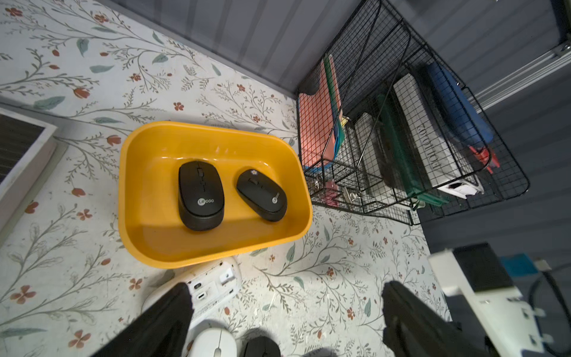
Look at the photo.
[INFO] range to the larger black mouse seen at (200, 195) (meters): 0.269
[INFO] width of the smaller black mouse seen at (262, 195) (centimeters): 5.5
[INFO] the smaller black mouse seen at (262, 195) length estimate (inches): 3.8
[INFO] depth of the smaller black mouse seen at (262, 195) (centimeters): 32.4
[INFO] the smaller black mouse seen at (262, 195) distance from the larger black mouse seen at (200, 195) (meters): 0.094
